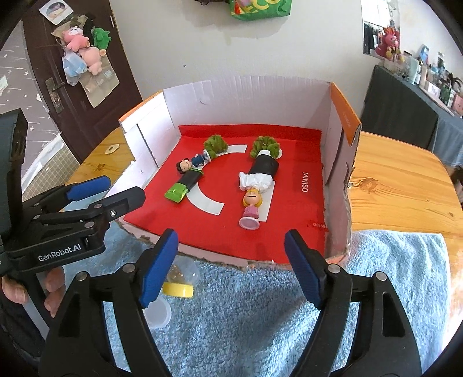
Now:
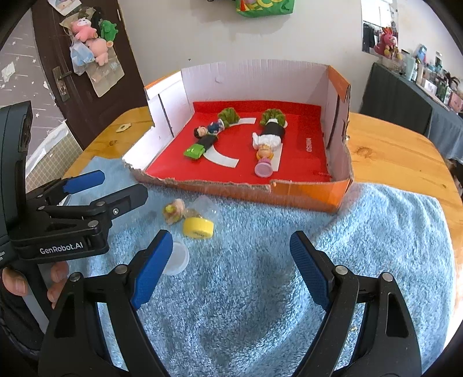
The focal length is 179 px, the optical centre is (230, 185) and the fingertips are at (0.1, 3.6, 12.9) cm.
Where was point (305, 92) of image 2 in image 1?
[303, 114]
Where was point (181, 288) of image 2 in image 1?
[165, 340]
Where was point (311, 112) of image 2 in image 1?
[309, 137]
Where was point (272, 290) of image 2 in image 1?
[250, 352]
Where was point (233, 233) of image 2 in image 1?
[214, 293]
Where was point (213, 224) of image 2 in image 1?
[192, 286]
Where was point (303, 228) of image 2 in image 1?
[287, 294]
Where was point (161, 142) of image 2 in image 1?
[144, 175]
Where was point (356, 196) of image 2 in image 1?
[352, 254]
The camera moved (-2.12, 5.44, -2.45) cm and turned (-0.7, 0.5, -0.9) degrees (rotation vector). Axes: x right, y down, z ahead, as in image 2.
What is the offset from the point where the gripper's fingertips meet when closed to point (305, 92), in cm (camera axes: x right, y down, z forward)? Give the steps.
In image 1: (303, 114)
Lens distortion: too large to triangulate
Depth ≈ 25.8 cm
Right of the camera ≈ 12.8 cm
Down from the camera ≈ -15.8 cm
Offset = (right, down, depth) − fingertips = (12.8, -15.8, 25.8) − (0.1, 3.6, 12.9) = (12.7, -19.4, 12.9) cm
If I closed now, would that point be between the fingertips? no
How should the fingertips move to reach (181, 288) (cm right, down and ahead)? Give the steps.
In image 1: (165, 340)
Lens distortion: too large to triangulate
Depth ≈ 14.4 cm
Right of the camera ≈ -4.6 cm
Down from the camera ≈ 9.8 cm
Offset = (right, down, depth) − fingertips = (-4.6, 9.8, 14.4) − (0.1, 3.6, 12.9) = (-4.7, 6.2, 1.5) cm
If I closed now, would that point be between the fingertips? no
